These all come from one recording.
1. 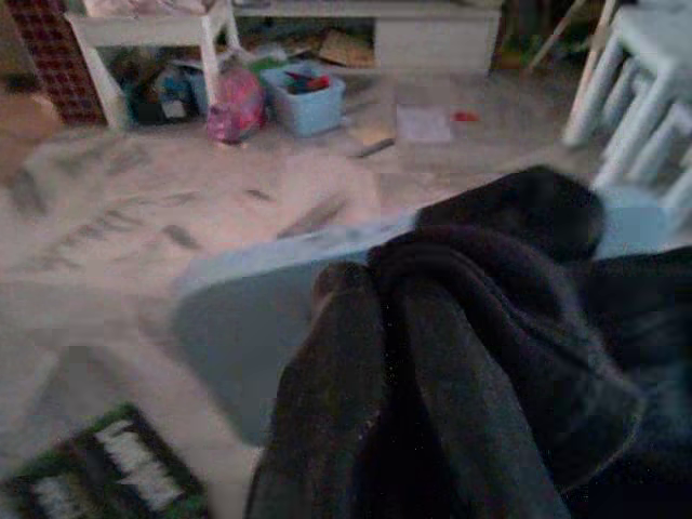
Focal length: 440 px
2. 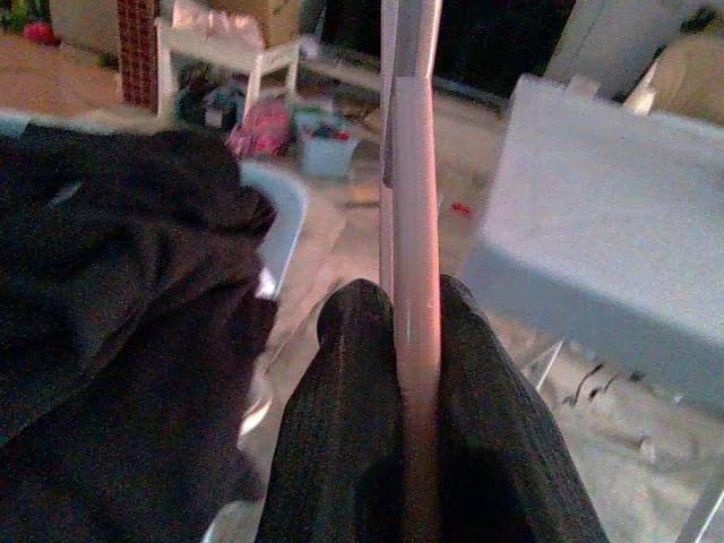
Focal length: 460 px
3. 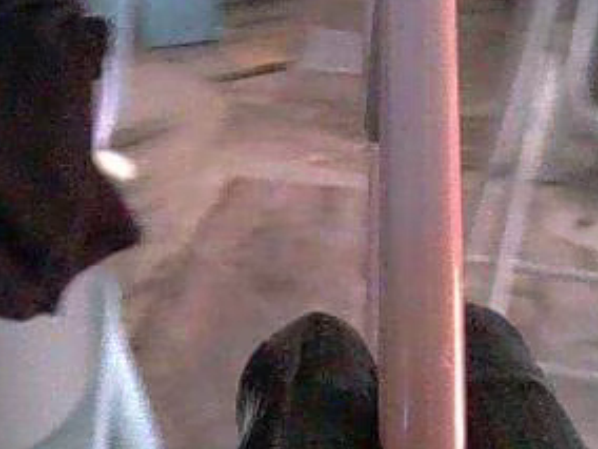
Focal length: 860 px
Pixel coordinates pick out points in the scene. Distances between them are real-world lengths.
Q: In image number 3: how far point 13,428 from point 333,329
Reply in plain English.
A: 26.2 in or so.
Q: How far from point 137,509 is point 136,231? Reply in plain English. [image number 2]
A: 5.8 in
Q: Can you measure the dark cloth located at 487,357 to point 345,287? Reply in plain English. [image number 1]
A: That's roughly 1.1 in.
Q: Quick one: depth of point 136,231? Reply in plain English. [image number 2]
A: It's about 10.1 in away.
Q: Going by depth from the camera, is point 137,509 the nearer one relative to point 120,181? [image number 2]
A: Yes.
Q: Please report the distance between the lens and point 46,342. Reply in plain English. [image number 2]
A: Around 8.3 in.
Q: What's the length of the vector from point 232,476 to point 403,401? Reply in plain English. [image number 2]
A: Around 9.9 in.
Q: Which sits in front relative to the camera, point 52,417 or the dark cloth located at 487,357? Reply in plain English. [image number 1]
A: The dark cloth located at 487,357 is in front.
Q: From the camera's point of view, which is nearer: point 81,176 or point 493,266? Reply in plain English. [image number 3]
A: The nearer one is point 81,176.
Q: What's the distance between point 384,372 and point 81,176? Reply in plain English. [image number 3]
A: My estimate is 19.0 in.
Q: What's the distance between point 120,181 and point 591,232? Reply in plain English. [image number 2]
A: My estimate is 13.5 in.
